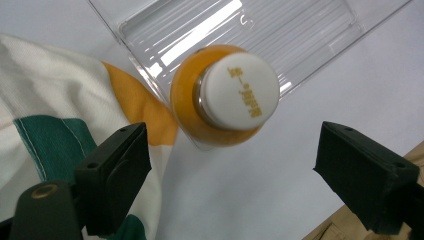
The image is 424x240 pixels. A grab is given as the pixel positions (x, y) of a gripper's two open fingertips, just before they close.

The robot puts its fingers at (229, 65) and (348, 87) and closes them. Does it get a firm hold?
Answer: No

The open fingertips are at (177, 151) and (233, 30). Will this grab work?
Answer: Yes

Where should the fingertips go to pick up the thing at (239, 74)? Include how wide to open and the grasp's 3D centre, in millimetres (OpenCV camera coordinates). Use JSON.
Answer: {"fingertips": [[149, 106], [283, 72]], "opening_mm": 70, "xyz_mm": [4, -15, 108]}

